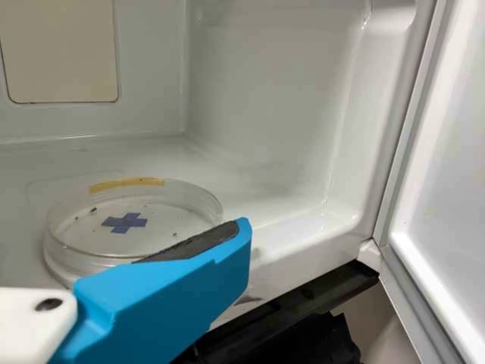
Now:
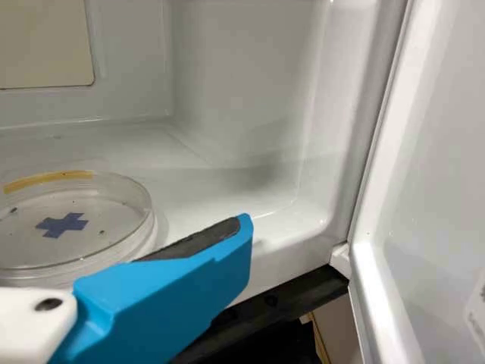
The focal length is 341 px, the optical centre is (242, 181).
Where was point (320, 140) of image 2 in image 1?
[350, 145]
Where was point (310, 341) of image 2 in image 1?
[343, 333]
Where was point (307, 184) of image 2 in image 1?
[336, 186]
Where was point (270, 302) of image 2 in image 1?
[307, 295]
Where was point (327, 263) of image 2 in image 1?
[355, 258]
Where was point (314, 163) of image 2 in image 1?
[343, 166]
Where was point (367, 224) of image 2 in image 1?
[398, 216]
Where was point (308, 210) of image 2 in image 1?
[338, 209]
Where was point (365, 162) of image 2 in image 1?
[392, 163]
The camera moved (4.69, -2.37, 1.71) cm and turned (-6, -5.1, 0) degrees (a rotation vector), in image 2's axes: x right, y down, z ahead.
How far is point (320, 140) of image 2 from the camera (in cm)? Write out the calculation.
Same point in image 1: (350, 145)
Lens distortion: small
Without the rotation = (350, 145) rotated by (6, 5.1, 0) degrees = (387, 106)
Parallax in x = 387 - 320 = 67 px
Pixels from centre = 387 - 242 = 145 px
Depth = (focal length * move right - pixels from centre * move ahead) / parallax = (341 * 4.69 - 145 * 1.71) / 67 = (1599.29 - 247.95) / 67 = 1351.34 / 67 = 20.2 cm
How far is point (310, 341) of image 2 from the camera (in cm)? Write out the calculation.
Same point in image 1: (343, 333)
Lens distortion: small
Without the rotation = (343, 333) rotated by (6, 5.1, 0) degrees = (372, 296)
Parallax in x = 372 - 310 = 62 px
Pixels from centre = 372 - 242 = 130 px
Depth = (focal length * move right - pixels from centre * move ahead) / parallax = (341 * 4.69 - 130 * 1.71) / 62 = (1599.29 - 222.3) / 62 = 1376.99 / 62 = 22.2 cm
